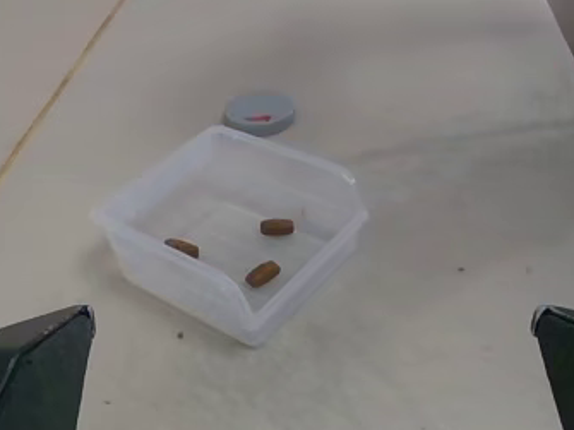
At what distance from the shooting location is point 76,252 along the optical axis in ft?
1.20

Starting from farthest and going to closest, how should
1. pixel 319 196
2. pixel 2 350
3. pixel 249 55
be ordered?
pixel 249 55 → pixel 319 196 → pixel 2 350

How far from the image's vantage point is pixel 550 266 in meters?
0.35

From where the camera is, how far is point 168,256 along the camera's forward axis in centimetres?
30.8

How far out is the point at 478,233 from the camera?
1.203 ft

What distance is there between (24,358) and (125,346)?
0.807 feet

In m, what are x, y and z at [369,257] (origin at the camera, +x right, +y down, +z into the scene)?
(0.043, 0.023, 0.355)

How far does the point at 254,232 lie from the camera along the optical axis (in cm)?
37.3

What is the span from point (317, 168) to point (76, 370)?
0.29 metres

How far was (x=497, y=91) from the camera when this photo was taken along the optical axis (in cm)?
49.0

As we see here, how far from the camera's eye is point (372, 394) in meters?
0.29

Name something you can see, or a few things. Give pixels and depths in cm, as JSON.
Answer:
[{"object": "lid", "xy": [263, 110], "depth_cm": 47.4}]

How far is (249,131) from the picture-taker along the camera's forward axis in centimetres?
45.9

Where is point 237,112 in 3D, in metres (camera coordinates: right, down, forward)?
(-0.034, -0.070, 0.473)

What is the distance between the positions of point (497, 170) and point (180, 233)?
193 mm

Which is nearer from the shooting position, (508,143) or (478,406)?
(478,406)

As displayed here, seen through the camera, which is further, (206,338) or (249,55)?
(249,55)

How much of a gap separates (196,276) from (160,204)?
0.335ft
